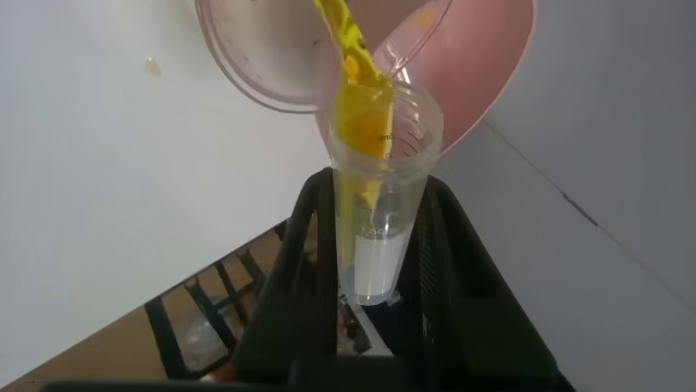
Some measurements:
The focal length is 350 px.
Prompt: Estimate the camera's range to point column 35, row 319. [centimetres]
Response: About 27.9 centimeters.

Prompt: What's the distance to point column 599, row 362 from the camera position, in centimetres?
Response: About 43.1 centimeters.

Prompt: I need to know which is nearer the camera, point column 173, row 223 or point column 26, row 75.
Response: Point column 26, row 75.

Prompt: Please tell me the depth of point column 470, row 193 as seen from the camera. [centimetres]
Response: About 51.8 centimeters.

